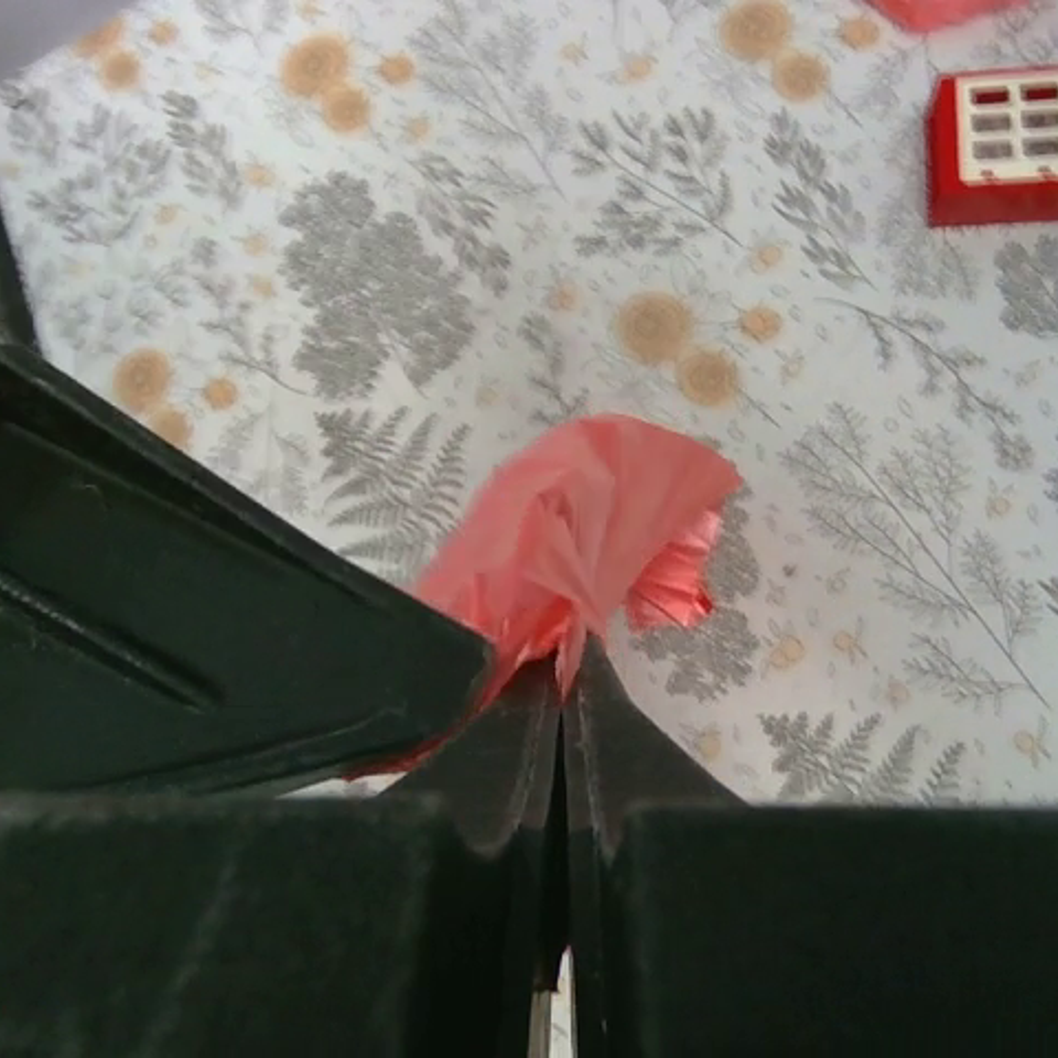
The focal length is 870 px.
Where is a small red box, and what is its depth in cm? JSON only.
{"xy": [1043, 142], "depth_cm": 39.7}
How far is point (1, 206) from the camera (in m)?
0.56
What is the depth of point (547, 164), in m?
0.48
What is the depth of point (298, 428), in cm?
48.3
